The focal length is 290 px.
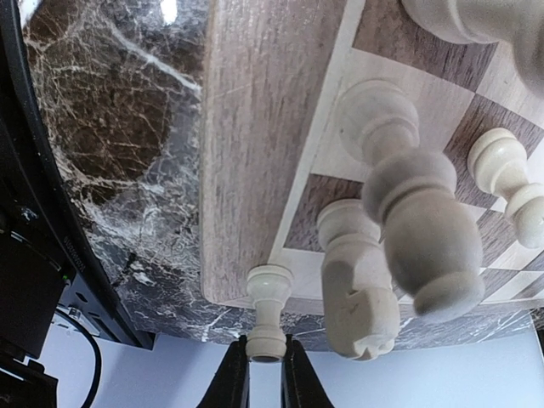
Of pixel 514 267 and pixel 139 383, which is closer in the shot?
pixel 514 267

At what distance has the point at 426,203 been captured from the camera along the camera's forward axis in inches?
1.18

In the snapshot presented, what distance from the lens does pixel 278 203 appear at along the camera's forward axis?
2.97 inches

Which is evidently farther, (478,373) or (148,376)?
(478,373)

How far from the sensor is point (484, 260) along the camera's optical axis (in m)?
0.092

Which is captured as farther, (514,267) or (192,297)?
(192,297)

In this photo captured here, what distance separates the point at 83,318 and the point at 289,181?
0.939ft

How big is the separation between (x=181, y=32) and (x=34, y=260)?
0.129m

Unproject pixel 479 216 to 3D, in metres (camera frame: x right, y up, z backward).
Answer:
(0.068, -0.004, -0.074)

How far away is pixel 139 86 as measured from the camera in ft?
0.253

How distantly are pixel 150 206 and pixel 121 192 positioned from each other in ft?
0.045

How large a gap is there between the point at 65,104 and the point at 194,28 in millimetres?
54

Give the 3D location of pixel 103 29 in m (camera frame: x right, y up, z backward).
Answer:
(-0.045, 0.049, -0.063)

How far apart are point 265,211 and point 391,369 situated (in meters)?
0.363

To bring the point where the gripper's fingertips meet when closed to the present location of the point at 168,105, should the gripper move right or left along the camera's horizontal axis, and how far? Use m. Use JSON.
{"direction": "left", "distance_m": 0.029}

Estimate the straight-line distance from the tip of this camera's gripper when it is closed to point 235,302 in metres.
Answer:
0.031

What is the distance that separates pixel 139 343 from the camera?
289 millimetres

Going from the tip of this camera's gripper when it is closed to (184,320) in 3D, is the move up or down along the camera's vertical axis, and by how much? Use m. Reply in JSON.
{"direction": "down", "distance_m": 0.038}

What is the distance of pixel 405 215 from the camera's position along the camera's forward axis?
31 millimetres

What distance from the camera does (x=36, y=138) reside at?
0.092 metres

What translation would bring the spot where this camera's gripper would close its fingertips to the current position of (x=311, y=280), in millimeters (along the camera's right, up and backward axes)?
(17, 24, -9)

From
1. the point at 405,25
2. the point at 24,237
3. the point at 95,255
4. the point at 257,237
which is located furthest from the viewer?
the point at 95,255

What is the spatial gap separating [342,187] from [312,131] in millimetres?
18

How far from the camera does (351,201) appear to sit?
0.072m

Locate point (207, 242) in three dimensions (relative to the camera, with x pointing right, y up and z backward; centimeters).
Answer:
(-1.8, -1.2, -9.0)

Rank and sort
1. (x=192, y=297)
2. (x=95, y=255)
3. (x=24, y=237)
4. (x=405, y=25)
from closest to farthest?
1. (x=405, y=25)
2. (x=24, y=237)
3. (x=95, y=255)
4. (x=192, y=297)

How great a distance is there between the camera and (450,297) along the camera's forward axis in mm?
27
